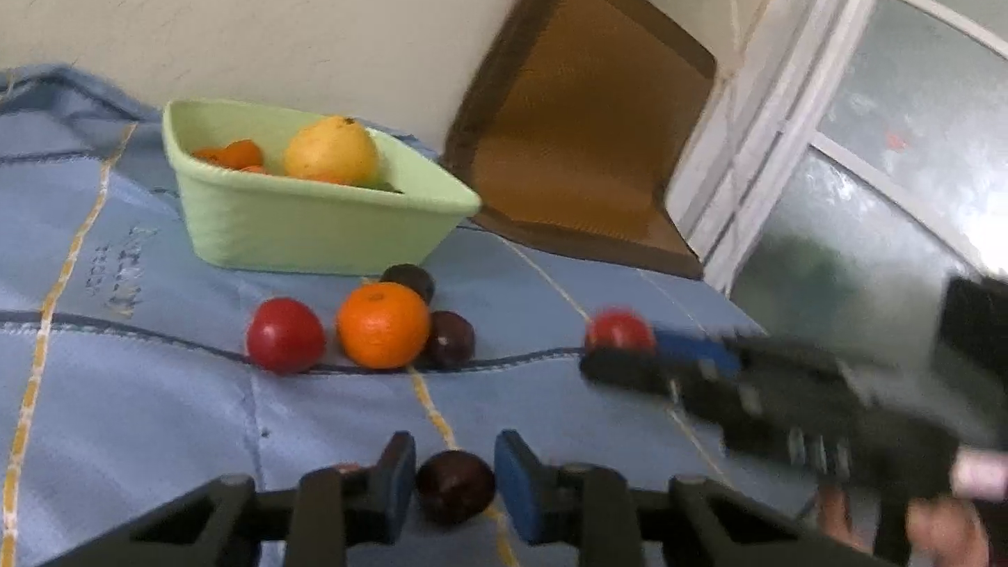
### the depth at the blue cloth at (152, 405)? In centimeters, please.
14.8 cm from the camera.

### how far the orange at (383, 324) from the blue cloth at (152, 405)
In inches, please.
Close to 3.7 in.

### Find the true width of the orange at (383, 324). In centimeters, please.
3.8 cm or so.

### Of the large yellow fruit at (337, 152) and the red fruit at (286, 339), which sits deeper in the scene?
I think the large yellow fruit.

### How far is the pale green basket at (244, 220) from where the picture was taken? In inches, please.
Approximately 8.3 in.

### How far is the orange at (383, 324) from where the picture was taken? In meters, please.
Its depth is about 0.202 m.

